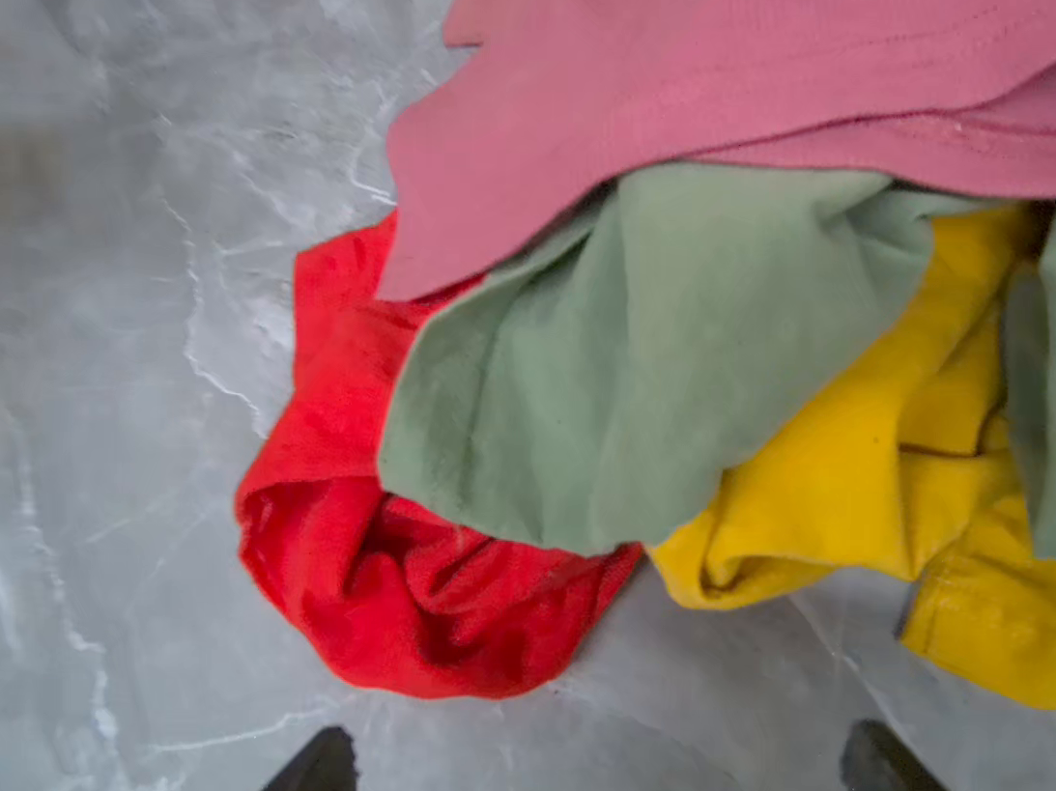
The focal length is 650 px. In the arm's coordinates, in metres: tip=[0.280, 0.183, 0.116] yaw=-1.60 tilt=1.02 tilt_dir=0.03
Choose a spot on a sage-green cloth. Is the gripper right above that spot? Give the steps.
Sage-green cloth: pixel (637, 377)
Spot straight below the gripper: (626, 789)
Gap right in the image: about 0.009 m
Gap up in the image: about 0.061 m
Image right, in the arm's axes = (cos(yaw), sin(yaw)) = (cos(-1.60), sin(-1.60)) = (-0.029, -1.000)
Image up, in the arm's axes = (-sin(yaw), cos(yaw)) = (1.000, -0.029)
Move = gap right * image right + gap up * image up = 0.009 * (-0.029, -1.000) + 0.061 * (1.000, -0.029) = (0.061, -0.011) m
Target = tip + move = (0.280, 0.183) + (0.061, -0.011) = (0.341, 0.172) m
Distance to move = sqrt(0.061^2 + (-0.011)^2) = 0.062 m
Lined up (within 0.02 m)? 0.062 >= 0.02, so no
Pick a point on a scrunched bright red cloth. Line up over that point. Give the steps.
Scrunched bright red cloth: pixel (396, 578)
Spot straight below the gripper: (626, 789)
Gap right in the image: about -0.059 m
Gap up in the image: about 0.046 m
Image right, in the arm's axes = (cos(yaw), sin(yaw)) = (cos(-1.60), sin(-1.60)) = (-0.029, -1.000)
Image up, in the arm's axes = (-sin(yaw), cos(yaw)) = (1.000, -0.029)
Move = gap right * image right + gap up * image up = -0.059 * (-0.029, -1.000) + 0.046 * (1.000, -0.029) = (0.048, 0.058) m
Target = tip + move = (0.280, 0.183) + (0.048, 0.058) = (0.328, 0.241) m
Distance to move = sqrt(0.048^2 + 0.058^2) = 0.075 m
Already lined up (within 0.02 m)? 0.075 >= 0.02, so no
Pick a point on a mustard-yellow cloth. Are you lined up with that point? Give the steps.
Mustard-yellow cloth: pixel (855, 466)
Spot straight below the gripper: (626, 789)
Gap right in the image: about 0.054 m
Gap up in the image: about 0.054 m
Image right, in the arm's axes = (cos(yaw), sin(yaw)) = (cos(-1.60), sin(-1.60)) = (-0.029, -1.000)
Image up, in the arm's axes = (-sin(yaw), cos(yaw)) = (1.000, -0.029)
Move = gap right * image right + gap up * image up = 0.054 * (-0.029, -1.000) + 0.054 * (1.000, -0.029) = (0.052, -0.056) m
Target = tip + move = (0.280, 0.183) + (0.052, -0.056) = (0.332, 0.127) m
Distance to move = sqrt(0.052^2 + (-0.056)^2) = 0.076 m
Lined up (within 0.02 m)? 0.076 >= 0.02, so no
